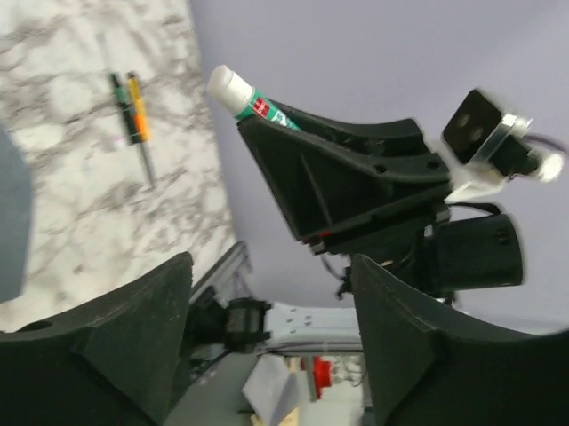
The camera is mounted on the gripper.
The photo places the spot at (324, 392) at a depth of 150.2 cm.
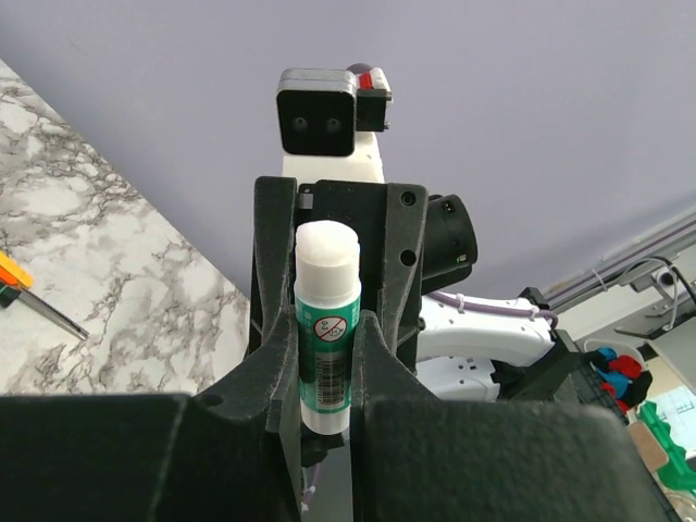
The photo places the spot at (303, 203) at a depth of 22.2 cm.
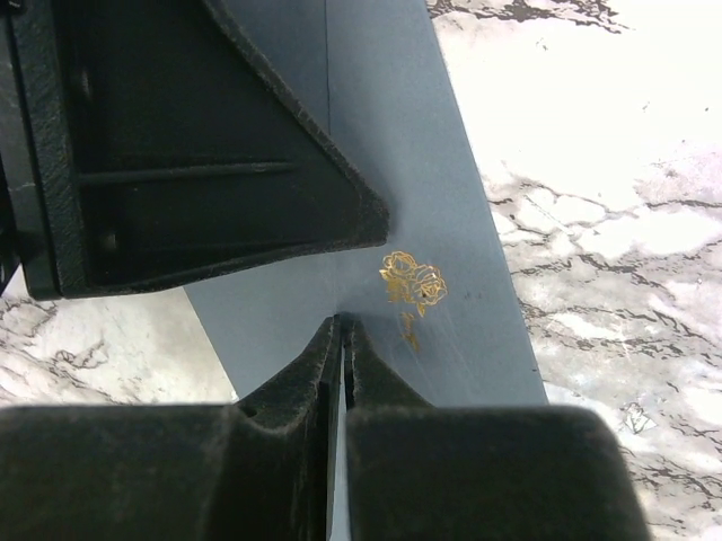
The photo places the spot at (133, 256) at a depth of 9.6 cm.
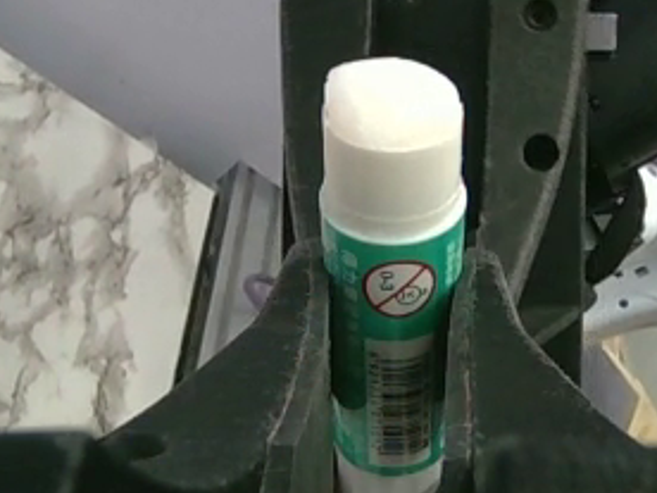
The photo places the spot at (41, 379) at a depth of 59.3 cm.
